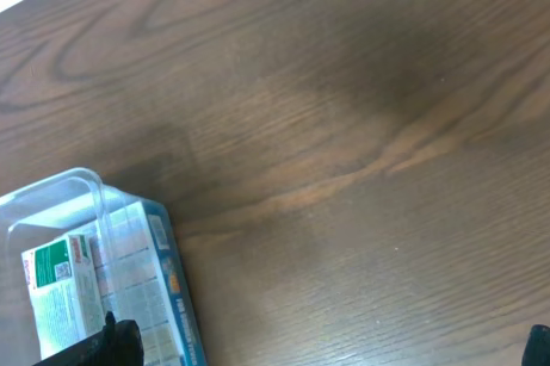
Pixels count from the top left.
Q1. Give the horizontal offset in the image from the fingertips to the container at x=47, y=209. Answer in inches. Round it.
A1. 9 inches to the left

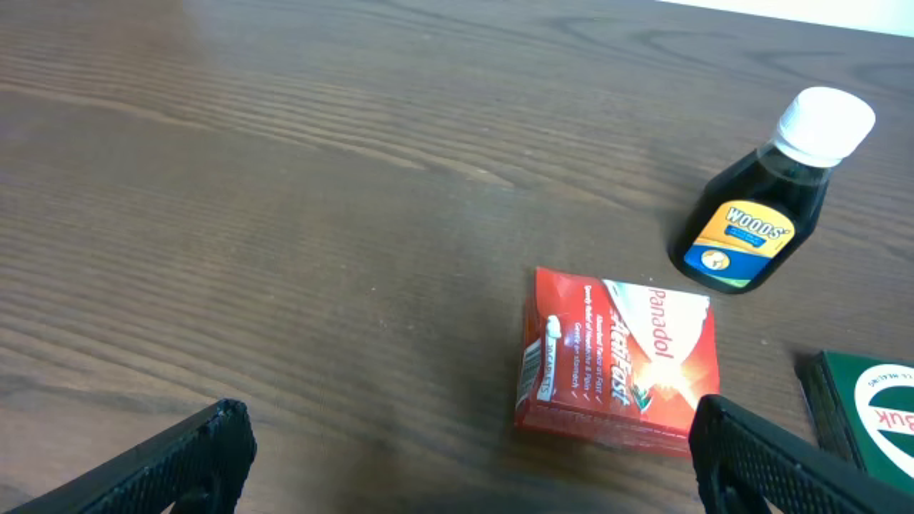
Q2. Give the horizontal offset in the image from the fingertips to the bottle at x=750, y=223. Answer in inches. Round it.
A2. 6 inches to the right

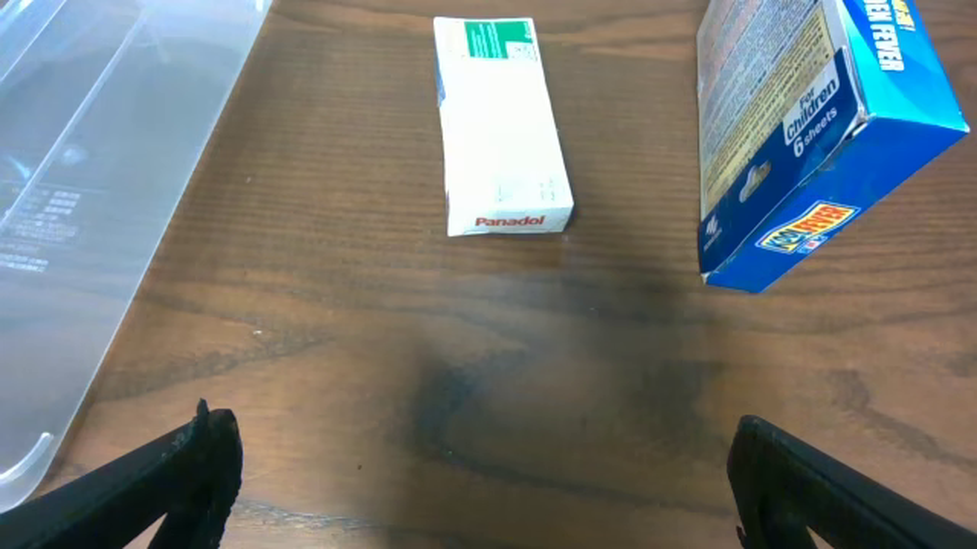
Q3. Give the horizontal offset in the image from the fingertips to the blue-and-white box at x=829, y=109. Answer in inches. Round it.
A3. 4 inches to the right

